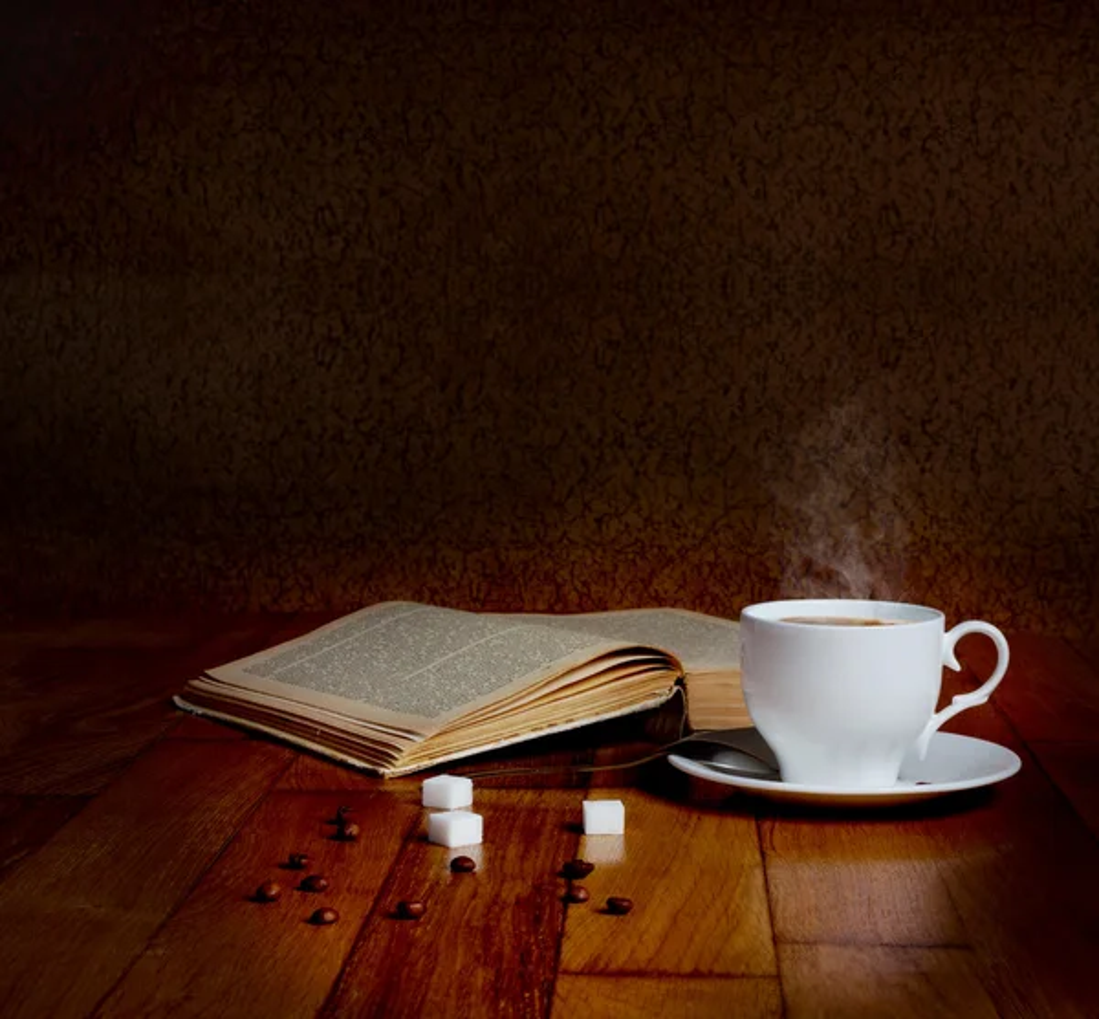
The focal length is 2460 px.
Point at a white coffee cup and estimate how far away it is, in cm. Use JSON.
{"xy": [852, 684], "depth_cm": 101.8}
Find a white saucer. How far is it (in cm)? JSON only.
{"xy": [911, 785], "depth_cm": 103.1}
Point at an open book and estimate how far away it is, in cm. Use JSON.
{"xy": [473, 679], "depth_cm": 118.3}
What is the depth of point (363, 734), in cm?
115.2
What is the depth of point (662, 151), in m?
1.572
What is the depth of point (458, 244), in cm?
158.9
